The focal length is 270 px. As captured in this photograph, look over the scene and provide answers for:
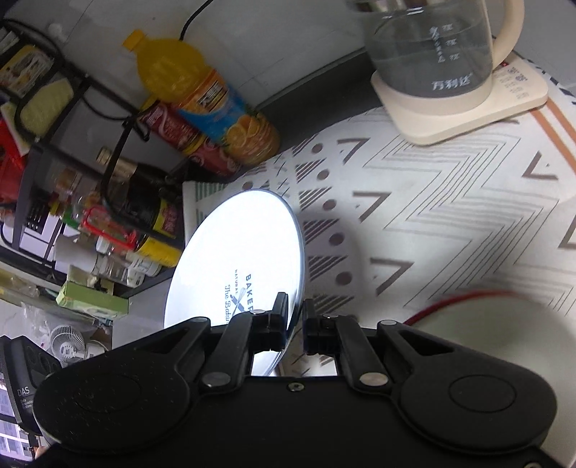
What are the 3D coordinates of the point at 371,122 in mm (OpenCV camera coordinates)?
(98, -150, 315)

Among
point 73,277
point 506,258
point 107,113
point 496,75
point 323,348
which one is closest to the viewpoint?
point 323,348

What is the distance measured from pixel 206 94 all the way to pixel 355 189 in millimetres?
220

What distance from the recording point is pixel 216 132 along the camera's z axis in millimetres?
339

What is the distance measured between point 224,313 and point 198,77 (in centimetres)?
27.6

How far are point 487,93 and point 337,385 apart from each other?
0.32 meters

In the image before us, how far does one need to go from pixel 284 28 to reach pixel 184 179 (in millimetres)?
292

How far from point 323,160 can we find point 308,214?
3.06 inches

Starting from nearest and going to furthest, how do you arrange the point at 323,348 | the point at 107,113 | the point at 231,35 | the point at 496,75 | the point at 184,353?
the point at 184,353
the point at 323,348
the point at 496,75
the point at 231,35
the point at 107,113

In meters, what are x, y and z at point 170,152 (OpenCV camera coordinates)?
(-0.217, -0.149, 0.414)

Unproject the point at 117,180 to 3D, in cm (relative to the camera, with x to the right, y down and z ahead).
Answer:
(-25.4, -8.2, 31.5)

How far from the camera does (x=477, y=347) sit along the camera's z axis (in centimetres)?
17.3

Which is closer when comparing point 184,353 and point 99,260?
point 184,353

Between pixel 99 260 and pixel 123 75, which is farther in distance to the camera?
pixel 99 260

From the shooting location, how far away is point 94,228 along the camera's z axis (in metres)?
0.30

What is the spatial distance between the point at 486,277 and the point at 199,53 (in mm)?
405

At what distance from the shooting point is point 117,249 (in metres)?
0.40

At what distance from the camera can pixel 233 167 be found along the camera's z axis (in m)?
0.43

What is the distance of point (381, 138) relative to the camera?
11.75 inches

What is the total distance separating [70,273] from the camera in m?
0.42

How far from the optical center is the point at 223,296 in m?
0.21

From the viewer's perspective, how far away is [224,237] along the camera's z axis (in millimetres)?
217

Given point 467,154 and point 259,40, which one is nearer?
point 467,154
